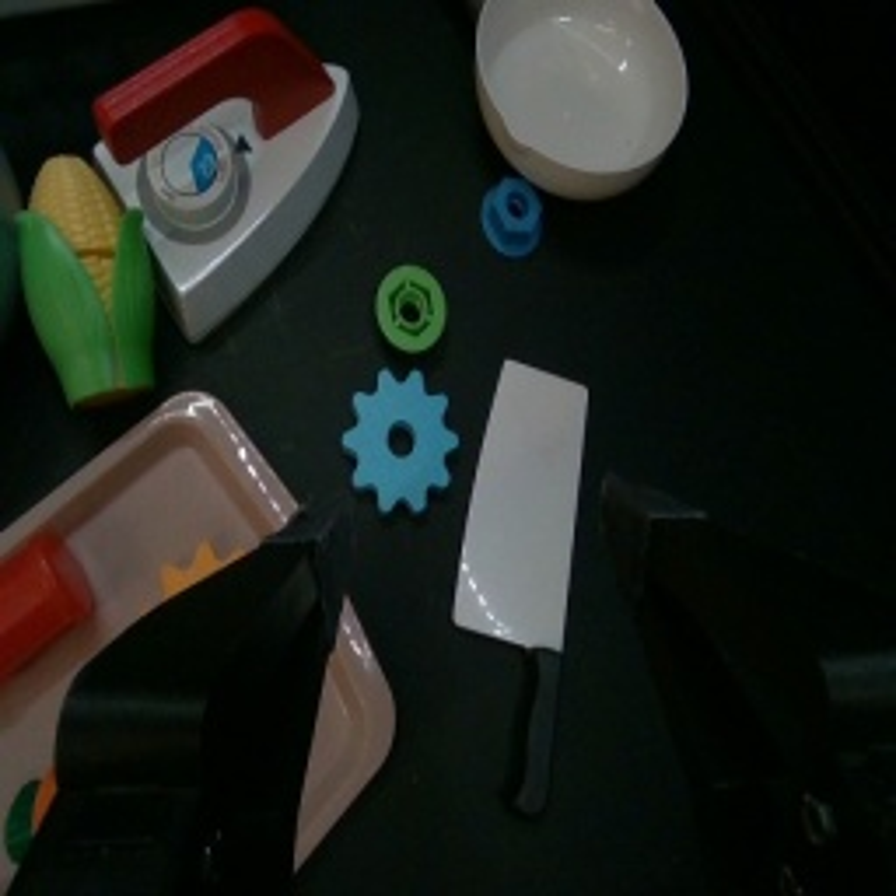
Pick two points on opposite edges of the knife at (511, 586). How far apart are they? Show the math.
True size ≈ 5.1 cm
Endpoints: (456, 581), (564, 592)
Apparent size = sqrt((564 - 456)^2 + (592 - 581)^2) = 109 px
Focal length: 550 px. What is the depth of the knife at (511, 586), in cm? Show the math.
Depth = focal length * true size / apparent size = 550 * 5.1 / 109 = 25.7 cm
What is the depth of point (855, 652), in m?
0.072
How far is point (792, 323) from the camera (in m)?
0.317
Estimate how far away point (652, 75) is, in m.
0.310
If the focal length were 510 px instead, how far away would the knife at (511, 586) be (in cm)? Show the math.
Depth = focal length * true size / apparent size = 510 * 5.1 / 109 = 23.9 cm
